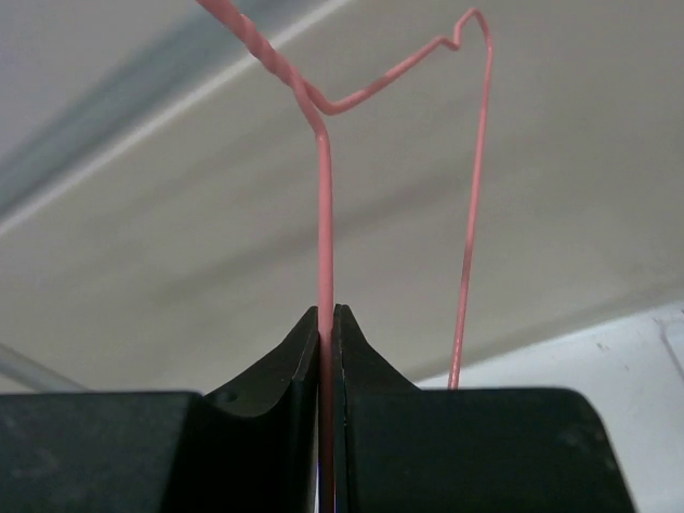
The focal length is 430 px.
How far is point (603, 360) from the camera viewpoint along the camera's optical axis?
0.583 metres

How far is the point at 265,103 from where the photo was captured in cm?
40.7

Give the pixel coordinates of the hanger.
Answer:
[326, 213]

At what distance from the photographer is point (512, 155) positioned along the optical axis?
43.6cm

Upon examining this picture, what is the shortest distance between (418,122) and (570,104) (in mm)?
143

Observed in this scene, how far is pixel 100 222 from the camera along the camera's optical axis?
1.660 ft

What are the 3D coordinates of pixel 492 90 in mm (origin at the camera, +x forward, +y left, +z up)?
(392, -139, 153)

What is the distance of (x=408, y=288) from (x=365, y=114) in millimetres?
251

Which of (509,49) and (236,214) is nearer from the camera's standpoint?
(509,49)

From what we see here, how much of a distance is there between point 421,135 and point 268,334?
14.85 inches

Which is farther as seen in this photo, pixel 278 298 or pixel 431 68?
pixel 278 298

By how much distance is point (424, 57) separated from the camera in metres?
0.376

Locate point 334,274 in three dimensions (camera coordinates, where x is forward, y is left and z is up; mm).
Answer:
(557, 9, -23)

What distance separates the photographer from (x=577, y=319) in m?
0.623

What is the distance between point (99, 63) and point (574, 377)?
677mm

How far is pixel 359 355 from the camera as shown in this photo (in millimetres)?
96

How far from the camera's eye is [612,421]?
0.532 meters
